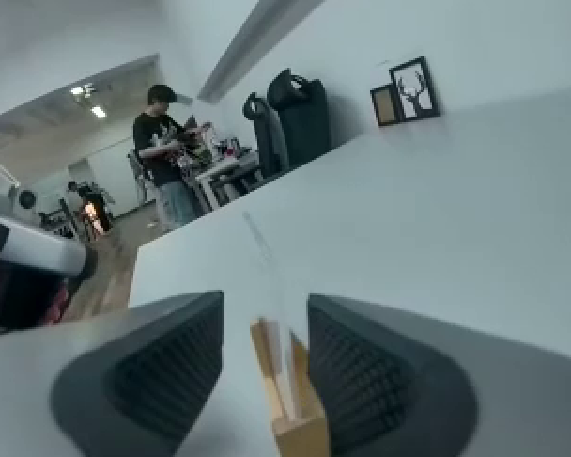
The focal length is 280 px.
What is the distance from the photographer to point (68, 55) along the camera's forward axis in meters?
1.927

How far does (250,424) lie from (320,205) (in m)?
0.423

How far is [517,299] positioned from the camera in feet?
0.619

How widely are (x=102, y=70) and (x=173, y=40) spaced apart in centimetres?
75.9

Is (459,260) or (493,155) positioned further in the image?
(493,155)

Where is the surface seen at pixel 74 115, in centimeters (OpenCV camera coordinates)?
(-326.7, -157.6, 349.3)

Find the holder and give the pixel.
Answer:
(295, 429)

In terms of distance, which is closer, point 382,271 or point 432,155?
point 382,271

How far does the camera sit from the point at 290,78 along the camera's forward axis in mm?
1119

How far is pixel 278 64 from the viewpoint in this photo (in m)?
1.376

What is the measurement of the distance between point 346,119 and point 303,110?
8.13 inches

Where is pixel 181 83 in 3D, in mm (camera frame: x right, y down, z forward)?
(-1057, -1413, 2482)

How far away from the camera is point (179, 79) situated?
8.079 ft

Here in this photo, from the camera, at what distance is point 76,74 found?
79.42 inches

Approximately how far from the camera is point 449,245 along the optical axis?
0.291m

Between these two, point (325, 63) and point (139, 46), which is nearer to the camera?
point (325, 63)

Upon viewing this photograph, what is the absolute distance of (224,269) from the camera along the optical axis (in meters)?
0.459

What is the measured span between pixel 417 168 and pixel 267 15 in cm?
116.6
